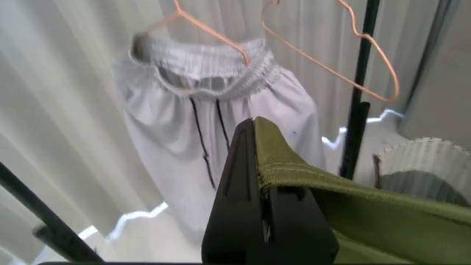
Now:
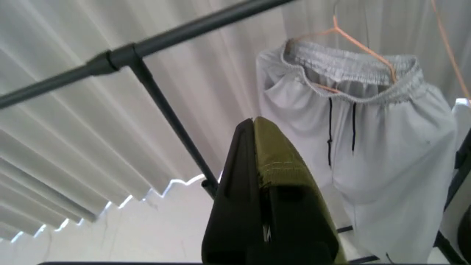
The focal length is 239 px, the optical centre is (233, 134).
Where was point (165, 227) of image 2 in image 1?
out of view
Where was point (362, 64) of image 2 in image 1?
[218, 56]
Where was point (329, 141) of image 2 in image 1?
[205, 157]
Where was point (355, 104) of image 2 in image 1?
[217, 101]
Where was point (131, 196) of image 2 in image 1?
out of view
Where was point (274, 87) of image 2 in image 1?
[134, 100]
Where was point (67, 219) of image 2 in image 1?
out of view
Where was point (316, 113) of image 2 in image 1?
[188, 126]
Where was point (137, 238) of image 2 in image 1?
out of view
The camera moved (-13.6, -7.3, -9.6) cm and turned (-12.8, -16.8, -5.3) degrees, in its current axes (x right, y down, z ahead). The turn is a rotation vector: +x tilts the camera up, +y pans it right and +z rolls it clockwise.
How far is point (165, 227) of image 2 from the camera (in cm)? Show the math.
Match in image 1: out of view, so can't triangulate
Depth by eye ≈ 143.3 cm
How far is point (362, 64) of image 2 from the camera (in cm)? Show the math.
Match in image 1: (218, 56)
Lens distortion: small
Without the rotation = (218, 56) rotated by (12.8, 16.8, 5.3) degrees = (303, -11)
Disparity in y = -11 − 64 = -75 px
Pixels from centre = -11 − 134 = -145 px
Depth = (focal length × move down − pixels from centre × move ahead) / disparity = (239 × (-7.3) − (-145) × (-9.6)) / (-75) = (-1744.7 − 1392) / (-75) = -3136.7 / (-75) = 41.8 cm
